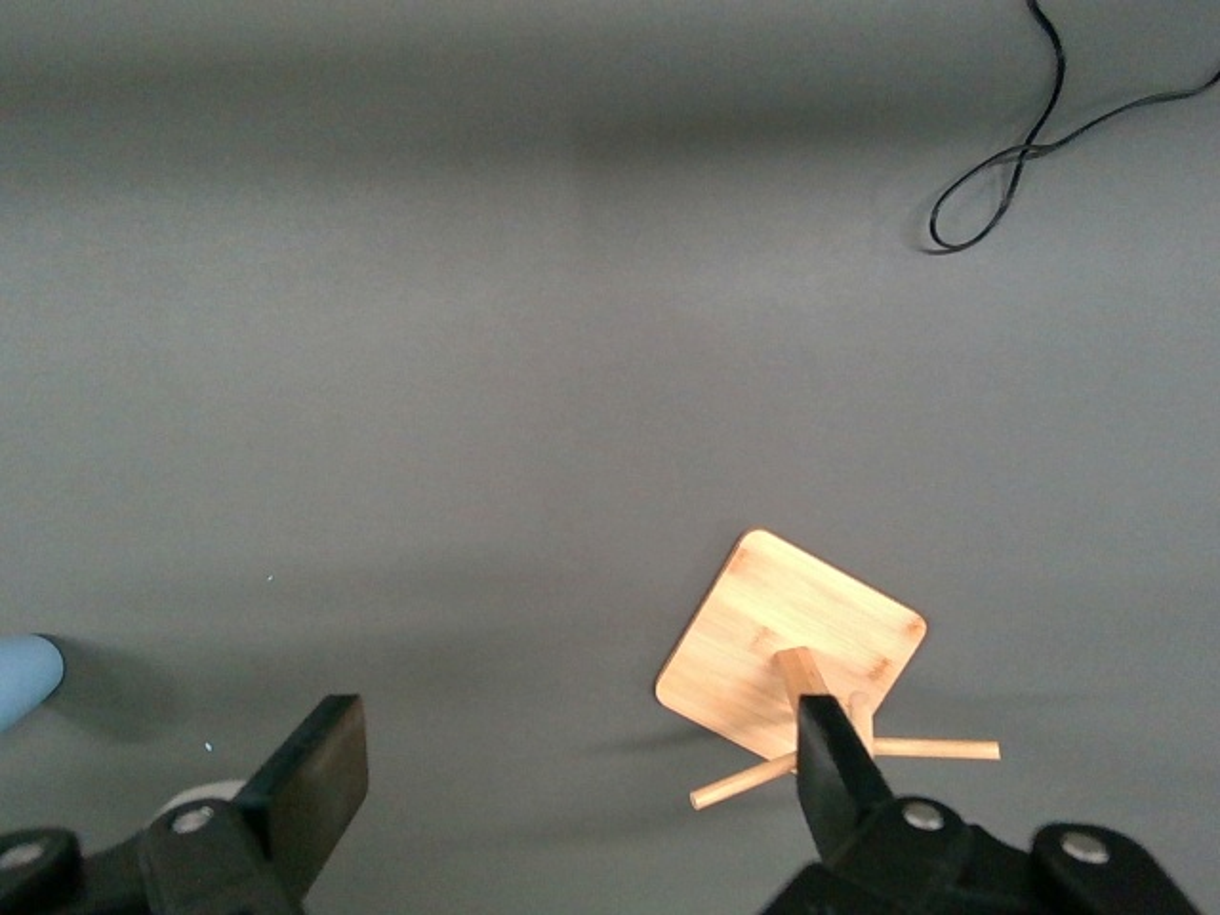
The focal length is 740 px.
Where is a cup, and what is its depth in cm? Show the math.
Location: (23, 679)
Edges: (32, 635), (32, 711)
Span in the image = 711 - 635 = 76 px
True span ≈ 6.2 cm
Distance = focal length * true span / span in the image = 740 * 6.2 / 76 = 60.4 cm
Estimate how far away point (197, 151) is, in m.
0.549
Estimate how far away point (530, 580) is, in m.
0.586
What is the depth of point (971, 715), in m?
0.587
